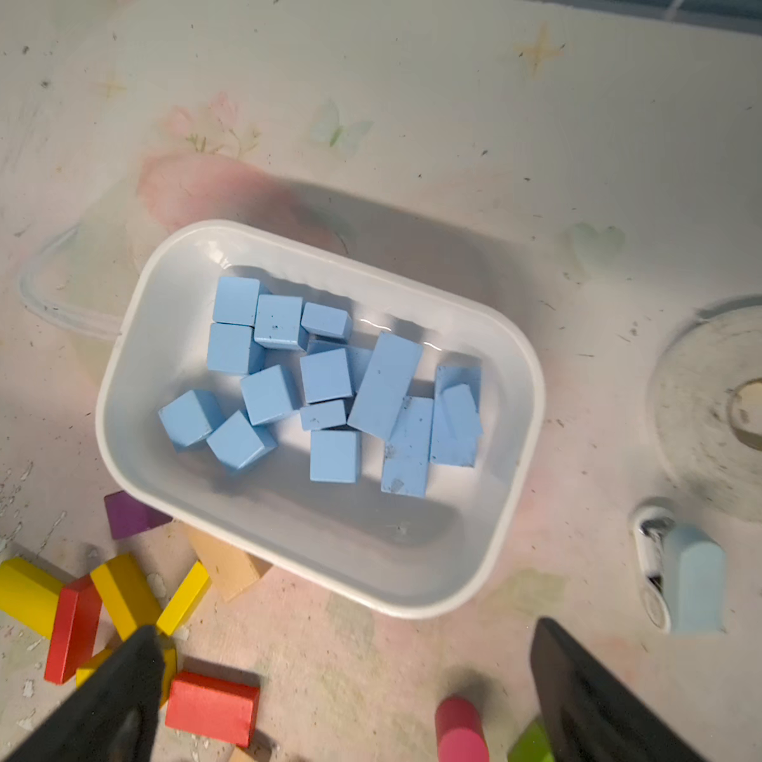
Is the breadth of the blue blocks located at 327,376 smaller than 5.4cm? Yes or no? yes
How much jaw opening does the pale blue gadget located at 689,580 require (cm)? I'd put it at 4.8cm.
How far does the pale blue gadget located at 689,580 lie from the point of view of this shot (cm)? The camera is 23.2cm from the pale blue gadget located at 689,580.
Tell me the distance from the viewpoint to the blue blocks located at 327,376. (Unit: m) About 0.289m from the camera.
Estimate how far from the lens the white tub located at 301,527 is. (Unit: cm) That's 29.3cm.
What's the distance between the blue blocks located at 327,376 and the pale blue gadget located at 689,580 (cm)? Around 23.1cm, point to point.
